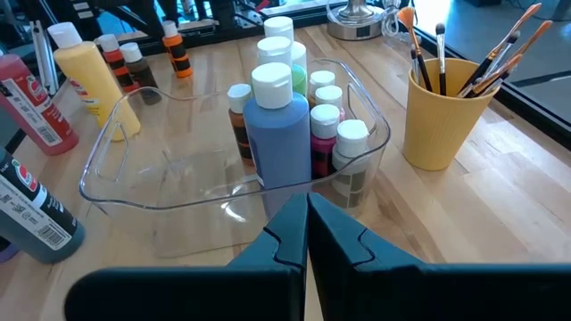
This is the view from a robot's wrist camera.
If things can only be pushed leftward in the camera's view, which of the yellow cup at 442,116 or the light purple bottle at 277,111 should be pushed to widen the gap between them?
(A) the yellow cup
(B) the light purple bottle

(B) the light purple bottle

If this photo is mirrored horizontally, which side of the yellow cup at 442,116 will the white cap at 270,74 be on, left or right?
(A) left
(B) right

(B) right

